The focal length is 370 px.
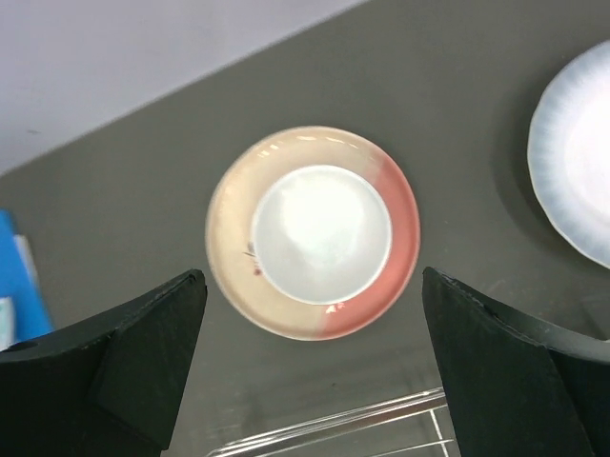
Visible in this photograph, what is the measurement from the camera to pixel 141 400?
9.5cm

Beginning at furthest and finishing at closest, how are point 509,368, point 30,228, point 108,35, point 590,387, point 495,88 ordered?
point 30,228 > point 495,88 > point 108,35 > point 509,368 > point 590,387

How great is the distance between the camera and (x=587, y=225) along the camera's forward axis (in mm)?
302

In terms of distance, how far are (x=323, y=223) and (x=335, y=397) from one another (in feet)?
0.547

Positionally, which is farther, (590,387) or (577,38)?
(577,38)

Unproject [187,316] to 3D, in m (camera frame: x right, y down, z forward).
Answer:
(-0.042, 0.030, 0.129)

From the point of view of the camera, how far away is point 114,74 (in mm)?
375

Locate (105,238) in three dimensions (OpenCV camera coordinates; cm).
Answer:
(-23.0, 1.1, 41.6)

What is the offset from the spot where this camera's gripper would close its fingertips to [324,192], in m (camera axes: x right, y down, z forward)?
(0.012, -0.052, 0.187)

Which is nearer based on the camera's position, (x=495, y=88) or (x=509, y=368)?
(x=509, y=368)

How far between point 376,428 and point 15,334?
397mm

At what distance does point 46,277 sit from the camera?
16.66 inches

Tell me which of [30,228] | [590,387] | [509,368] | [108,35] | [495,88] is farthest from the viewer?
[30,228]

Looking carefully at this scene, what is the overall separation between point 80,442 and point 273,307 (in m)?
0.296

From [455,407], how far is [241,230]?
11.68 inches

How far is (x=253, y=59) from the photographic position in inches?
16.20

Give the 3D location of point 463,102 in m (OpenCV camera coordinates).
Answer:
(0.152, -0.125, 0.365)

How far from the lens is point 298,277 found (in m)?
0.331

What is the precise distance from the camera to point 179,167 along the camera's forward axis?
1.345 feet

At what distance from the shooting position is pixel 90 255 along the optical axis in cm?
41.7

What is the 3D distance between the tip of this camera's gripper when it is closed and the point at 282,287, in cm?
16.8

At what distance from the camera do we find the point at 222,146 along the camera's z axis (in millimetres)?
404

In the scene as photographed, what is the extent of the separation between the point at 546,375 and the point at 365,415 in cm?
31.5

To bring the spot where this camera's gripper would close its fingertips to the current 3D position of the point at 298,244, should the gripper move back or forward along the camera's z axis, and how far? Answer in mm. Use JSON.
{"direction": "forward", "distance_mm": 213}

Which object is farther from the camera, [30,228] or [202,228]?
[30,228]

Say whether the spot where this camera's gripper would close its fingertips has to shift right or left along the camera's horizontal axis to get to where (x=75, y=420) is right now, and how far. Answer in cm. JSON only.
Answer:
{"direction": "left", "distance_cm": 4.5}

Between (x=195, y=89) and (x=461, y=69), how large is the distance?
285 millimetres
